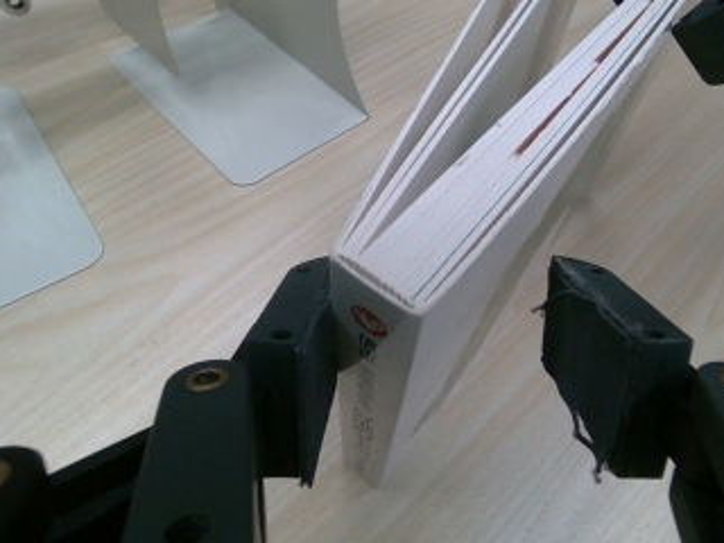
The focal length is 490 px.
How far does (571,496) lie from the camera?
171 mm

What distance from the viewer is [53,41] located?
0.995 ft

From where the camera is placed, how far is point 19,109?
10.63 inches

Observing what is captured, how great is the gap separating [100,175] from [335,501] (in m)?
0.188

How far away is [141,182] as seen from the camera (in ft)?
0.806

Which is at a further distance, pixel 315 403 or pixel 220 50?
pixel 220 50

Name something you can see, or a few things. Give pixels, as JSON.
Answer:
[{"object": "book", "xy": [469, 213]}]

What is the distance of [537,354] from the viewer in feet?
0.655

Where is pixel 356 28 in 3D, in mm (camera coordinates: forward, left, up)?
(321, 3, 159)

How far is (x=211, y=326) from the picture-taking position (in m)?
0.205

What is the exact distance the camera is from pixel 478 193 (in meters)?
0.076

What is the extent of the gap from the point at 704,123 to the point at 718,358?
0.162 meters

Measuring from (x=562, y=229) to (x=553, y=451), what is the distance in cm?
10.8

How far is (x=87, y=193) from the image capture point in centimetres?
24.1

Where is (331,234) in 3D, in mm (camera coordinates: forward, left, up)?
(231, 14, 17)

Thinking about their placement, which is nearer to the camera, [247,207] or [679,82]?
[247,207]

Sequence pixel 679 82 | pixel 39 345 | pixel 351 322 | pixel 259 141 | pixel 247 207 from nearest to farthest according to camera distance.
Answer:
pixel 351 322
pixel 39 345
pixel 247 207
pixel 259 141
pixel 679 82

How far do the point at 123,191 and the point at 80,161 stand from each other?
31 mm
